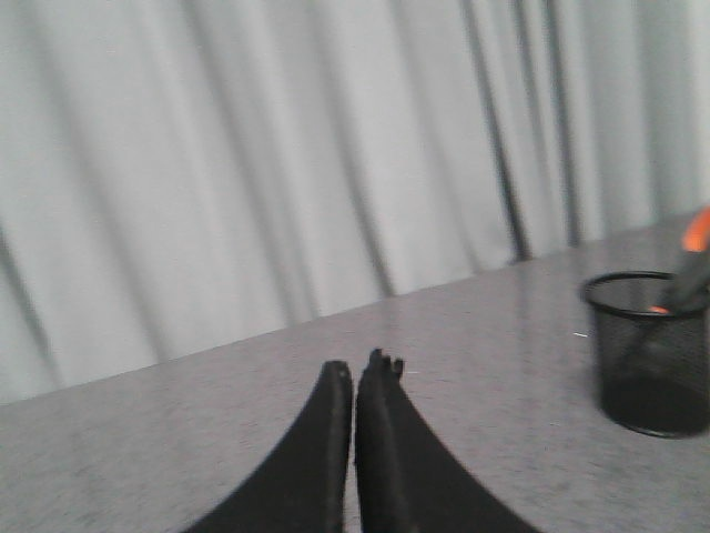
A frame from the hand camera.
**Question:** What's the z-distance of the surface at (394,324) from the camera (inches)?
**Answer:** 25.5 in

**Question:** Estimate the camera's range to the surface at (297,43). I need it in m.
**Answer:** 0.626 m

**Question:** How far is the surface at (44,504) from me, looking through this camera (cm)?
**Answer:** 40.8 cm

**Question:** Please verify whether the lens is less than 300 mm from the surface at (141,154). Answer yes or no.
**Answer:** No

